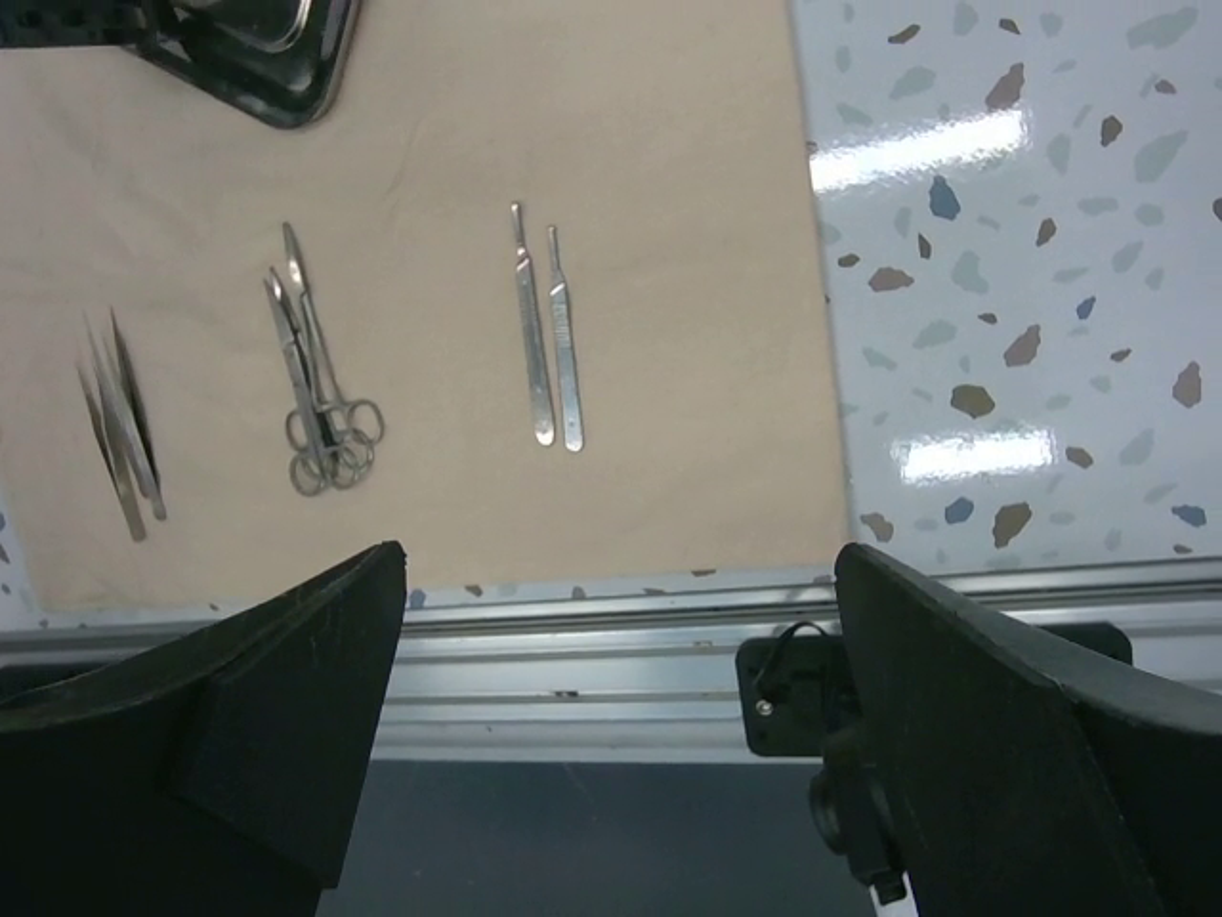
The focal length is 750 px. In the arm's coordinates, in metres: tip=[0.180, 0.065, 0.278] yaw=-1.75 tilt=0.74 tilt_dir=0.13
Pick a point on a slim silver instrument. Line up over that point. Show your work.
Slim silver instrument: at (562, 323)
Where the gripper would land: (760, 416)
Error right in the image ~ -0.111 m
Error up in the image ~ 0.049 m
Image right, in the arm's axes = (cos(yaw), sin(yaw)) = (cos(-1.75), sin(-1.75)) = (-0.178, -0.984)
Image up, in the arm's axes = (-sin(yaw), cos(yaw)) = (0.984, -0.178)
Move = error right * image right + error up * image up = -0.111 * (-0.178, -0.984) + 0.049 * (0.984, -0.178) = (0.068, 0.101) m
Target = tip + move = (0.180, 0.065) + (0.068, 0.101) = (0.248, 0.166) m
Distance to move = sqrt(0.068**2 + 0.101**2) = 0.122 m
Lined up already (within 0.02 m)? 0.122 >= 0.02, so no
